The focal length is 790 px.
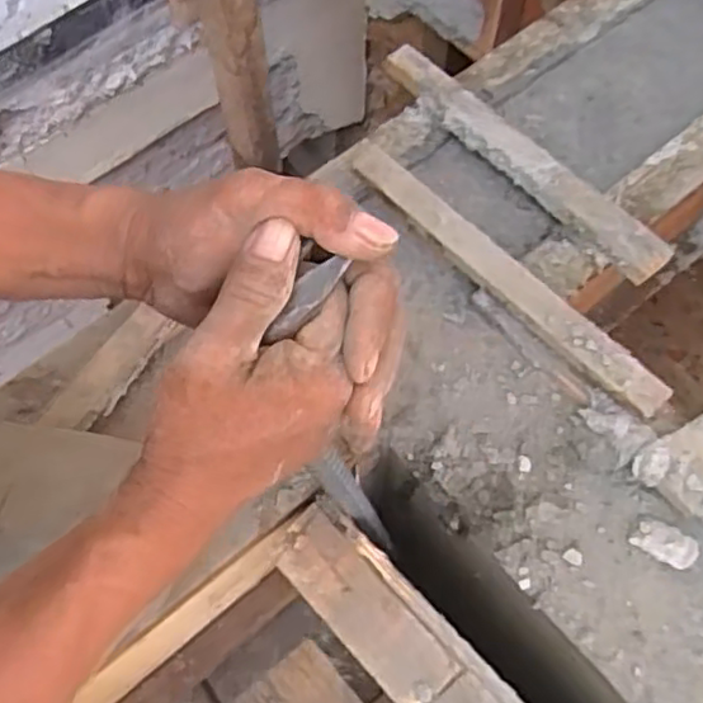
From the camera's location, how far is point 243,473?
1.002ft

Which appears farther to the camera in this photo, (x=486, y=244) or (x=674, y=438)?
(x=486, y=244)

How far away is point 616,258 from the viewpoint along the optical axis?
738 mm

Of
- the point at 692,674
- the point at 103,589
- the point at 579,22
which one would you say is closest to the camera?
the point at 103,589

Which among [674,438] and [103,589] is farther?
[674,438]

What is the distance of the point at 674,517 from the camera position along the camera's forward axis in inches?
26.02

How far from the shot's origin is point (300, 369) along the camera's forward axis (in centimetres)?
30.5

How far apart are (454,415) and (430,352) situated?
0.064 meters

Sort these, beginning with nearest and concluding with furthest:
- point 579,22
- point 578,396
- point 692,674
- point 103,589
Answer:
point 103,589 → point 692,674 → point 578,396 → point 579,22

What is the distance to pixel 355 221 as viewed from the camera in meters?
0.298

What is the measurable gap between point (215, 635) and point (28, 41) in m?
1.145

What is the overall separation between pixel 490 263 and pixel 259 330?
45.8 cm

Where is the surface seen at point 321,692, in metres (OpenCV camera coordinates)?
(-0.036, 0.401, 0.946)

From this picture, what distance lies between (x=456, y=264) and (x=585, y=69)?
304mm

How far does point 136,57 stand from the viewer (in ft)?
5.448

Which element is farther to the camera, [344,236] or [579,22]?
[579,22]

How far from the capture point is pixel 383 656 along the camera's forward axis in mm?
609

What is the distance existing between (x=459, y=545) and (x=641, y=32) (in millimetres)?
593

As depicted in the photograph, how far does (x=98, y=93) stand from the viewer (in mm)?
1674

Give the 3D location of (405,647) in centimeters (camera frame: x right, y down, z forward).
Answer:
(4.0, 22.3, 60.9)

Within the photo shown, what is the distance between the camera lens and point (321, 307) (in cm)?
31.2

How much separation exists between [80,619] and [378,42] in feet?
6.894

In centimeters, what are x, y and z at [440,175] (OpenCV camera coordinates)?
(9.1, -18.0, 81.5)
